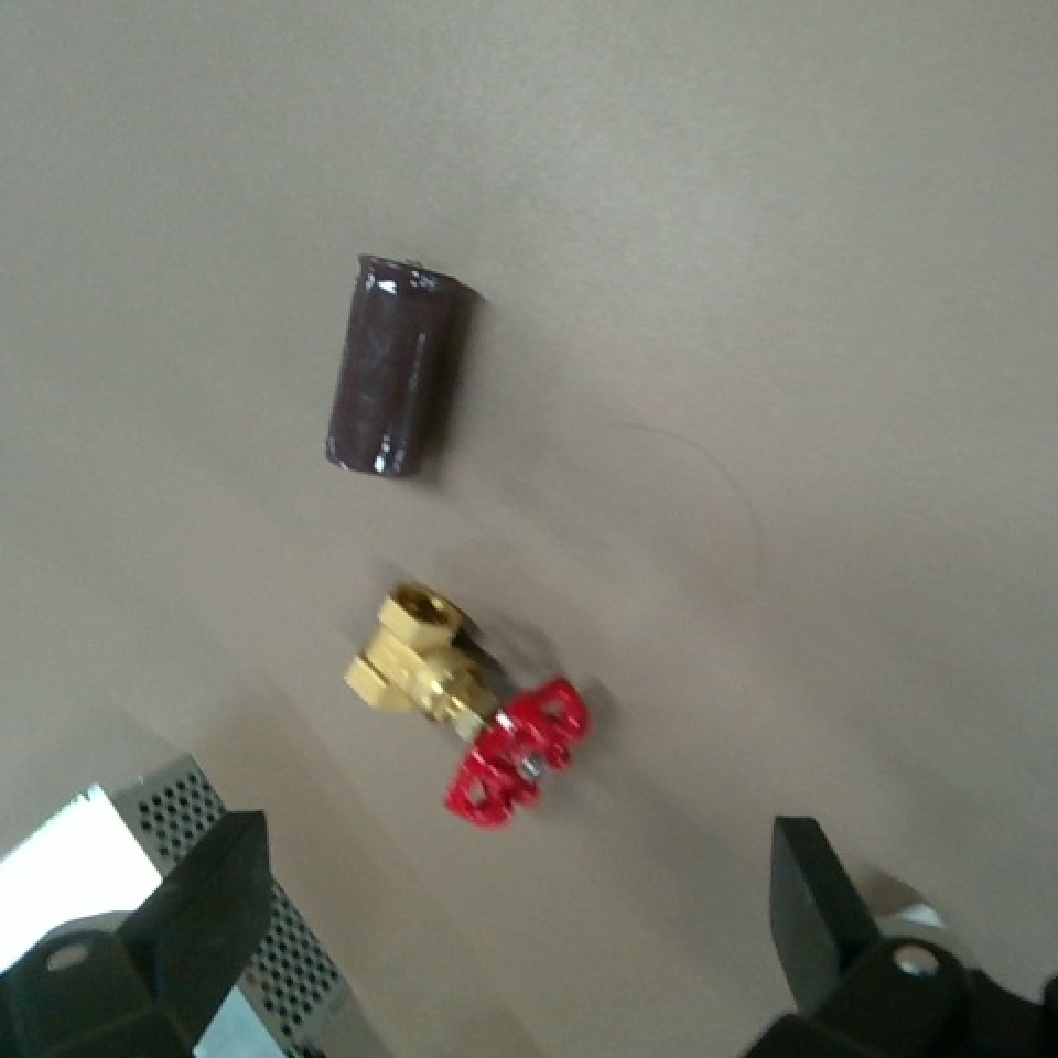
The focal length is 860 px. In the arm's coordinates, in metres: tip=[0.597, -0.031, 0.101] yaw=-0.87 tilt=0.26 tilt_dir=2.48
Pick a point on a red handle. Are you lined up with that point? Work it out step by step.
Red handle: at (503, 761)
Spot straight below the gripper: (629, 687)
Error right in the picture ≈ -0.027 m
Error up in the picture ≈ -0.009 m
Picture right, in the arm's axes = (cos(yaw), sin(yaw)) = (cos(-0.87), sin(-0.87)) = (0.645, -0.764)
Picture up, in the arm's axes = (-sin(yaw), cos(yaw)) = (0.764, 0.645)
Move = error right × picture right + error up × picture up = -0.027 × (0.645, -0.764) + (-0.009) × (0.764, 0.645) = (-0.024, 0.015) m
New position = tip + move = (0.597, -0.031) + (-0.024, 0.015) = (0.573, -0.016) m
Length of the move = √((-0.024)² + 0.015²) = 0.028 m
Lined up (within 0.02 m)? 0.028 ≥ 0.02, so no
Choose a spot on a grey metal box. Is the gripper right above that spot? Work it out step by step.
Grey metal box: at (292, 966)
Spot straight below the gripper: (629, 687)
Error right in the picture ≈ -0.123 m
Error up in the picture ≈ -0.108 m
Picture right, in the arm's axes = (cos(yaw), sin(yaw)) = (cos(-0.87), sin(-0.87)) = (0.645, -0.764)
Picture up, in the arm's axes = (-sin(yaw), cos(yaw)) = (0.764, 0.645)
Move = error right × picture right + error up × picture up = -0.123 × (0.645, -0.764) + (-0.108) × (0.764, 0.645) = (-0.162, 0.024) m
New position = tip + move = (0.597, -0.031) + (-0.162, 0.024) = (0.435, -0.007) m
Length of the move = √((-0.162)² + 0.024²) = 0.164 m
Lined up (within 0.02 m)? 0.164 ≥ 0.02, so no
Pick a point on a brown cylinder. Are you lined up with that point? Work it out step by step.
Brown cylinder: at (391, 364)
Spot straight below the gripper: (629, 687)
Error right in the picture ≈ -0.063 m
Error up in the picture ≈ 0.100 m
Picture right, in the arm's axes = (cos(yaw), sin(yaw)) = (cos(-0.87), sin(-0.87)) = (0.645, -0.764)
Picture up, in the arm's axes = (-sin(yaw), cos(yaw)) = (0.764, 0.645)
Move = error right × picture right + error up × picture up = -0.063 × (0.645, -0.764) + 0.100 × (0.764, 0.645) = (0.036, 0.113) m
New position = tip + move = (0.597, -0.031) + (0.036, 0.113) = (0.633, 0.082) m
Length of the move = √(0.036² + 0.113²) = 0.119 m
Lined up (within 0.02 m)? 0.119 ≥ 0.02, so no
